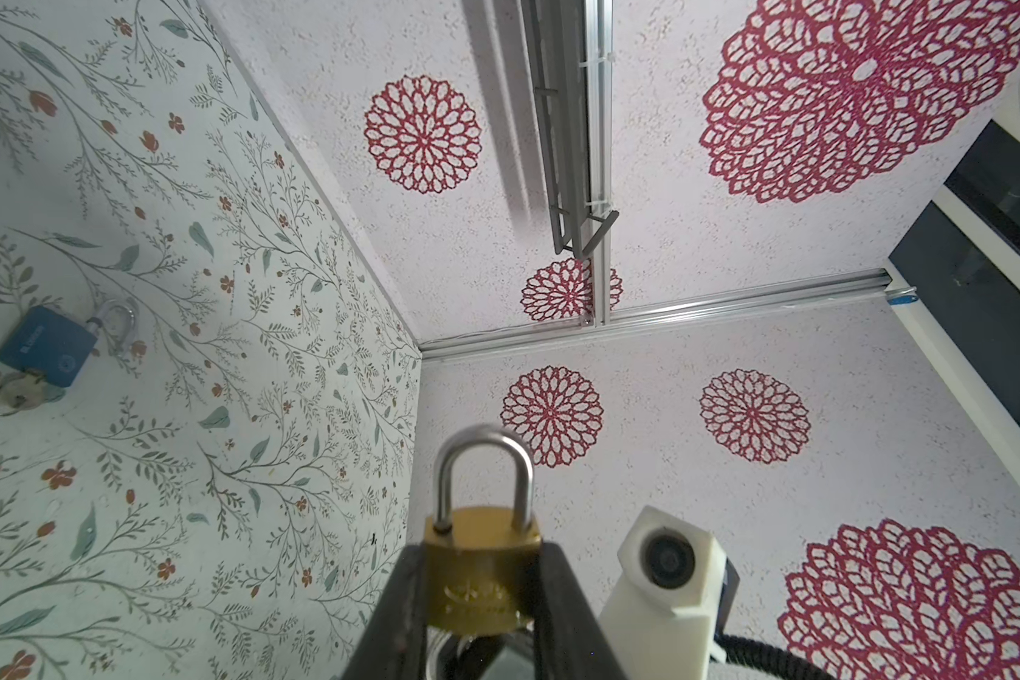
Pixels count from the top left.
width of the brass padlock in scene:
0.024 m
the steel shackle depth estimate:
0.083 m
